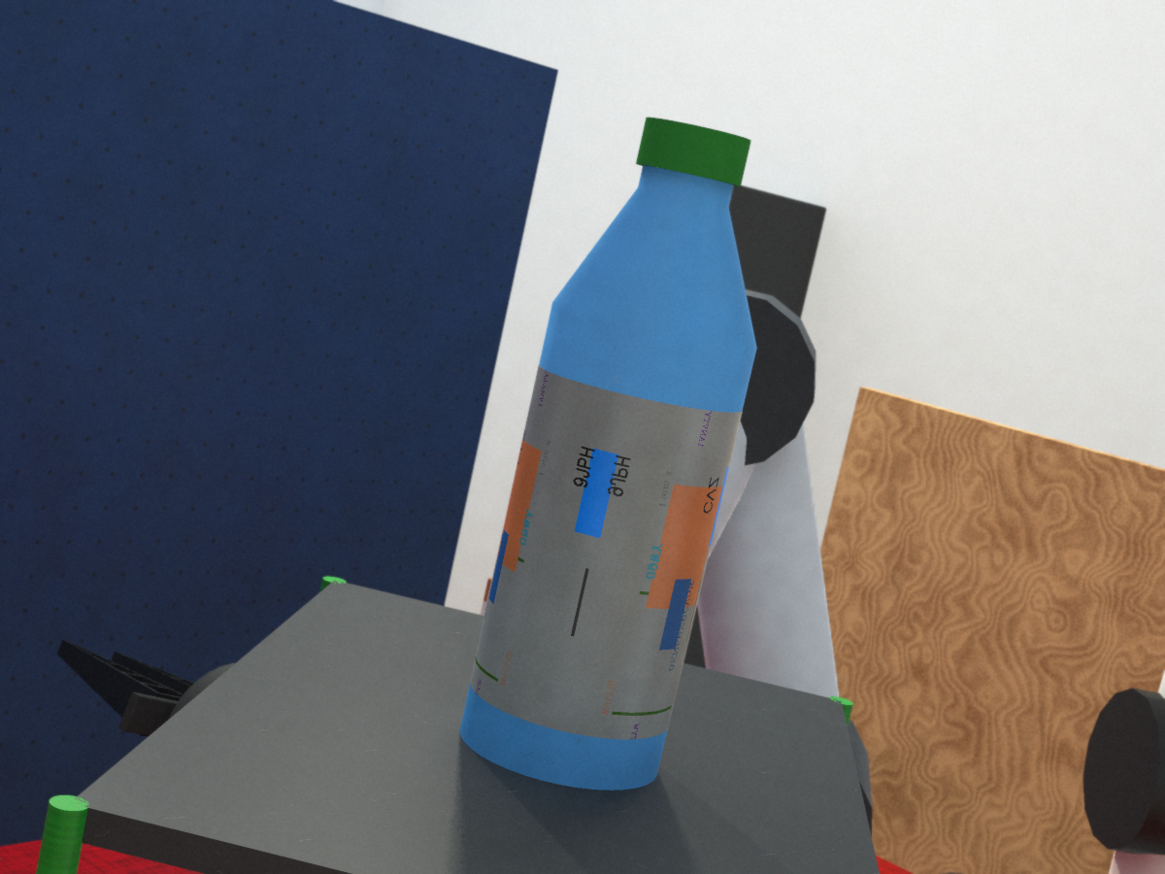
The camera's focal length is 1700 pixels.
Input: What's the distance from my viewpoint to the bottle at pixel (619, 480)? A rough figure will do.
Output: Somewhere near 46 cm.
Input: What's the distance to pixel (32, 485) from the camera position? A rough figure will do.
Output: 131 cm or so.
Input: I'd like to know how much farther pixel (582, 168) is than pixel (316, 163) from where the camera is. A rough figure will do.
Output: About 288 cm.
Input: Give the depth of pixel (1125, 861) relative to the camera. A rough figure will do.
Output: Its depth is about 100 cm.
Input: How far is pixel (1155, 868) from me, looking through this camera? A rough figure will do.
Output: Estimated at 98 cm.
Input: what's the real distance the bottle at pixel (619, 480) to pixel (1155, 868)
A rough figure will do.
Output: 66 cm
Input: So is pixel (291, 301) further from the camera than 360 cm, would you say? Return a boolean.
Output: False
